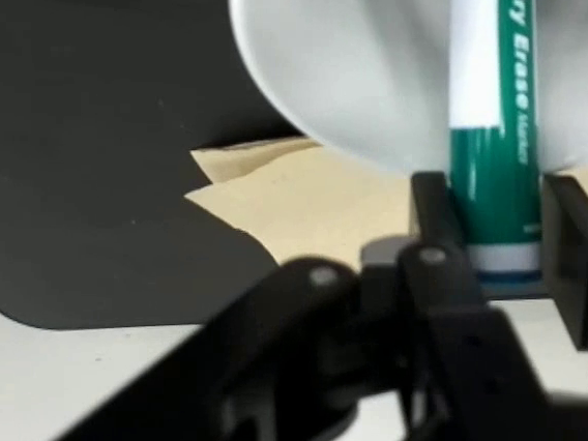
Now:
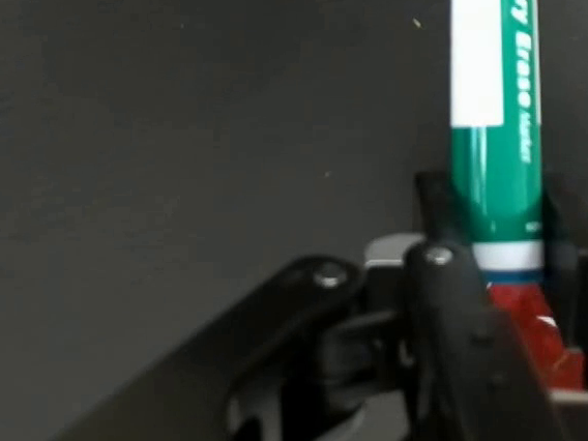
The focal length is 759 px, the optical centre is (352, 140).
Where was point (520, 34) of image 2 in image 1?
moved
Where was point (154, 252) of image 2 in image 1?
out of view
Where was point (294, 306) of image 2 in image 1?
on the gripper
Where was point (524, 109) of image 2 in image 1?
moved
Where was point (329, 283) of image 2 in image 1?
on the gripper
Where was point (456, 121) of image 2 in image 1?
moved
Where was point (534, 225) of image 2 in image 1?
on the gripper
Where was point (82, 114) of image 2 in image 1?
out of view
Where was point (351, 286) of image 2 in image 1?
on the gripper
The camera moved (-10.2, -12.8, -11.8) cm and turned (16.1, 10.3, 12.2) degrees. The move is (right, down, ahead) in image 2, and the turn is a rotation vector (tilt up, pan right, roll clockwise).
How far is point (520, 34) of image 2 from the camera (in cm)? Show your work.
In image 1: it moved, so can't triangulate
Depth ≈ 15.4 cm
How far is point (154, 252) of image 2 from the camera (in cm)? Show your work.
In image 1: out of view, so can't triangulate
Depth ≈ 25.3 cm
